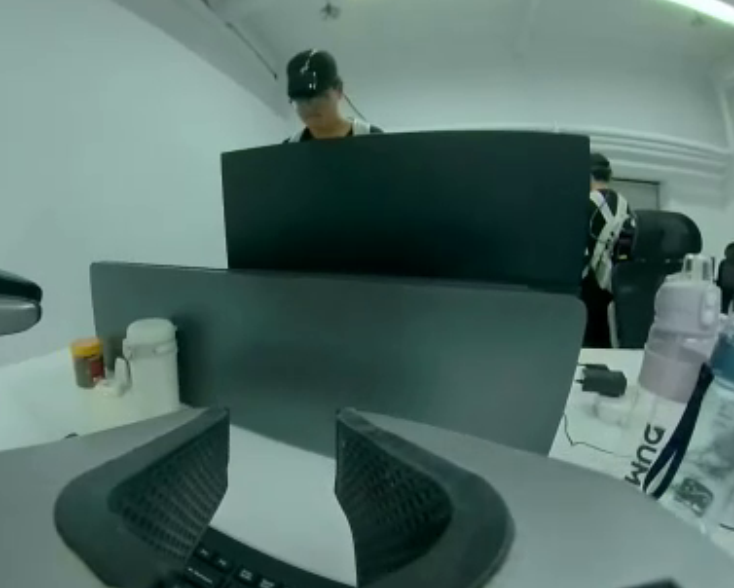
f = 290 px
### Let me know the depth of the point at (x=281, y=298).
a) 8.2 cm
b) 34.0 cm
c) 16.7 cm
b)

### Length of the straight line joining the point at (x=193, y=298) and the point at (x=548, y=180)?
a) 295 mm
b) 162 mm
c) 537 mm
c)

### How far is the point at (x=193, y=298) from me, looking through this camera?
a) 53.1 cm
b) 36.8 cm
b)

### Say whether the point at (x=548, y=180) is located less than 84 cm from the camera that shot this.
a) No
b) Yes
b)

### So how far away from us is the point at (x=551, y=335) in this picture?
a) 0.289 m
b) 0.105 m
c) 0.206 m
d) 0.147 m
a)

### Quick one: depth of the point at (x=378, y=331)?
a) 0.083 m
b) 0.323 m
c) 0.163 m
b)

